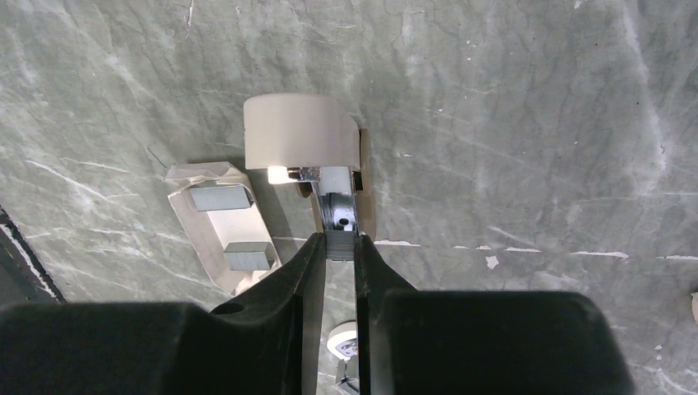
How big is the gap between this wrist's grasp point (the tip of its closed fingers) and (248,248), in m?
0.057

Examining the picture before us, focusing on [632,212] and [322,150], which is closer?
[322,150]

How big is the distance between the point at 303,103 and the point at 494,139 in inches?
3.82

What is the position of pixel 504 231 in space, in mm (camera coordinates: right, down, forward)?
(70, 17, 167)

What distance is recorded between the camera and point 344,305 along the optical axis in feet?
0.676

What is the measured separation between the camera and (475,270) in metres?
0.183

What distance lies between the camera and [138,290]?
0.215 metres

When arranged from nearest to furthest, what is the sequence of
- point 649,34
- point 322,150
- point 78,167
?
1. point 322,150
2. point 649,34
3. point 78,167

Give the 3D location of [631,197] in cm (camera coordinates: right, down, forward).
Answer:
(11.8, 0.1, 15.2)

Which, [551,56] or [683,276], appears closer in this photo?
[551,56]

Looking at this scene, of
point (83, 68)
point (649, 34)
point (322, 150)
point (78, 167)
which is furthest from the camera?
point (78, 167)

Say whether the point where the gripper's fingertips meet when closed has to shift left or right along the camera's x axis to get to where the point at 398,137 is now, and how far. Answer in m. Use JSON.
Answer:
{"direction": "right", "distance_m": 0.023}

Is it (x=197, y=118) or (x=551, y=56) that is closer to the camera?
(x=551, y=56)

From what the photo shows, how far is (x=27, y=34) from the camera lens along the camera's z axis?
0.135 metres

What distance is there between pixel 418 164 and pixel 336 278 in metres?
0.081

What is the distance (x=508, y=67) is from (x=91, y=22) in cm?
15.3

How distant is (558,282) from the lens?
182 mm

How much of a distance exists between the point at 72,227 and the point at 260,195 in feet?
0.368

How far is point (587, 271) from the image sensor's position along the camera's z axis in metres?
0.177

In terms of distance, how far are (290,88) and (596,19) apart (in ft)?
0.353

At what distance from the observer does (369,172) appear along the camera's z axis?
152mm

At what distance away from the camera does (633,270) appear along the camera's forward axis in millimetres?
174

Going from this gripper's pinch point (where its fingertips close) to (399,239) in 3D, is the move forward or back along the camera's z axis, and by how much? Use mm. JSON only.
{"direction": "forward", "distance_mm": 26}

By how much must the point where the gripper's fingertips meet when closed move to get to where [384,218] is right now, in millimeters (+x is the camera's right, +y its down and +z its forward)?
(20, -8, 20)

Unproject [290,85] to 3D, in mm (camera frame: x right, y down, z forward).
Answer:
(-25, -42, 137)

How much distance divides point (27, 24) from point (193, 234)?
10.2cm

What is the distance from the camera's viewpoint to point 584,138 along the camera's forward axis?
13.9 centimetres
